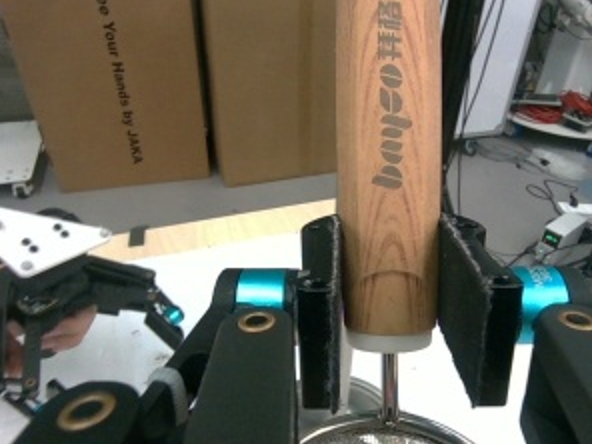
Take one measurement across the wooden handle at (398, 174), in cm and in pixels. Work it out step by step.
Physical size ~ 2.3 cm
Opposite edges: (339, 174), (439, 174)
Size in pixels = 439 - 339 = 100 px
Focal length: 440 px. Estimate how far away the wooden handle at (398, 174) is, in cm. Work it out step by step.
Distance = focal length * physical size / size in pixels = 440 * 2.3 / 100 = 10.1 cm
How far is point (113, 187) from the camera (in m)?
1.972
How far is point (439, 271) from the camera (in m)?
0.102
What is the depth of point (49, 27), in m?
1.531
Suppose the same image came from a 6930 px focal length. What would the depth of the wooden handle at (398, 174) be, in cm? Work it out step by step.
Distance = focal length * physical size / size in pixels = 6930 * 2.3 / 100 = 159.4 cm
